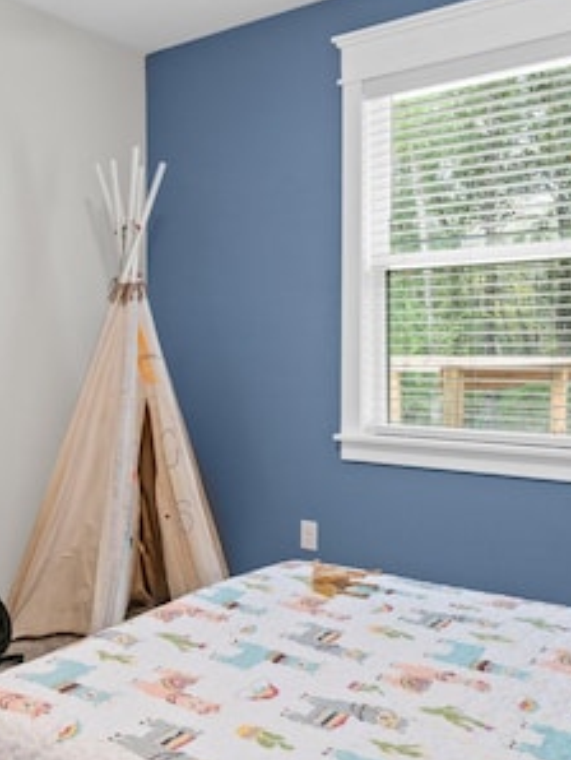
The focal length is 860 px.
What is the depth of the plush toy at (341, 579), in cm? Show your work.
Edges: (312, 564), (369, 575)
Actual size ≈ 15.8 cm
Apparent size = √((369 − 312)² + (575 − 564)²) = 58 px
Depth = focal length × actual size / apparent size = 860 × 15.8 / 58 = 234.3 cm
